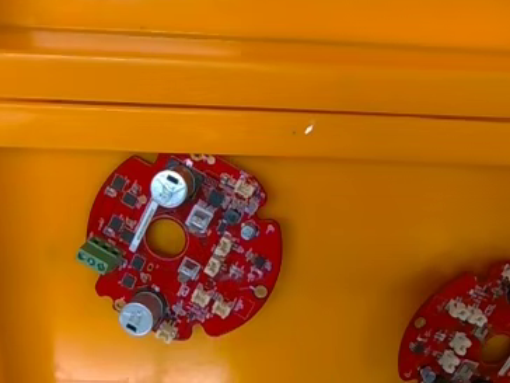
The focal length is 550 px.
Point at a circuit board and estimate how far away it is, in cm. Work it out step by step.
Position in the image: (227, 261)
Edge pixels: (101, 190), (268, 296)
Apparent span = sqrt((268 - 101)**2 + (296 - 190)**2) = 198 px
Real span ~ 9.1 cm
Distance from the camera = focal length * real span / apparent span = 550 * 9.1 / 198 = 25.3 cm
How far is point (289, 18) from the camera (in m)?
0.233
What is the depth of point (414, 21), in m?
0.236
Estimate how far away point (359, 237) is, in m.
0.266
